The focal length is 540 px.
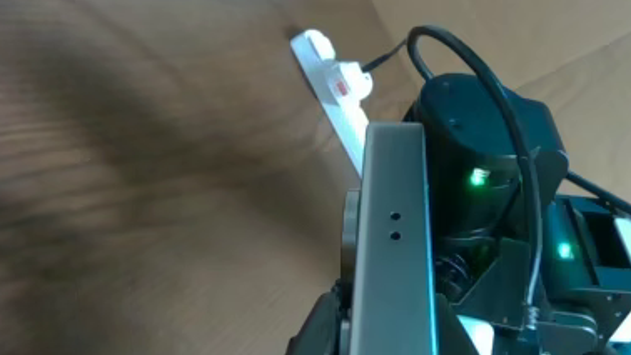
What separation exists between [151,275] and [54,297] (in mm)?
65

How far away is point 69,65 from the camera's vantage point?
1.267ft

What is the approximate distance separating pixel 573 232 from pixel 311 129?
1.290 feet

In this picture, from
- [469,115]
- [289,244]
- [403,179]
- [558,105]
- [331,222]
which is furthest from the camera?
[558,105]

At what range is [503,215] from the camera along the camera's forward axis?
0.743 feet

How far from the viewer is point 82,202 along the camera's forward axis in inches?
13.84

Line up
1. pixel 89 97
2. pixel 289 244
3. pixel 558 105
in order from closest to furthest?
pixel 89 97 → pixel 289 244 → pixel 558 105

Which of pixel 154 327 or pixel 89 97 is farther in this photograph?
pixel 89 97

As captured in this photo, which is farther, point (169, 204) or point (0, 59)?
point (169, 204)

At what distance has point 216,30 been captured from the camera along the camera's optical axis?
0.556 meters

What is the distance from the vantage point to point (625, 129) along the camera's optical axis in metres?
0.881

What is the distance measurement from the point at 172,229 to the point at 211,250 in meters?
0.036

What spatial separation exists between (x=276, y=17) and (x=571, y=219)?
0.497m

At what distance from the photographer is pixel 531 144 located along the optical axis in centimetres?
21.3

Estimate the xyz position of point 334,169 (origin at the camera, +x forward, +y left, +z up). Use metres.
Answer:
(0.640, -0.024, 0.010)

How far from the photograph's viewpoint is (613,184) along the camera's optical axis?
0.907 m

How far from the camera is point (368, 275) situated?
3.26 inches

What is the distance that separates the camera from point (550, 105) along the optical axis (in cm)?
93.3

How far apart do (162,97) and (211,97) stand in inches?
2.35

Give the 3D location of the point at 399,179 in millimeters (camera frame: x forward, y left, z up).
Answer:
(100, -16, 0)

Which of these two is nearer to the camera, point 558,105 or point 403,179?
point 403,179

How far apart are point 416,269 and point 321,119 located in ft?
1.934

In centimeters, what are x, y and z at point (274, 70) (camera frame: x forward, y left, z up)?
(62.2, 4.4, 12.2)
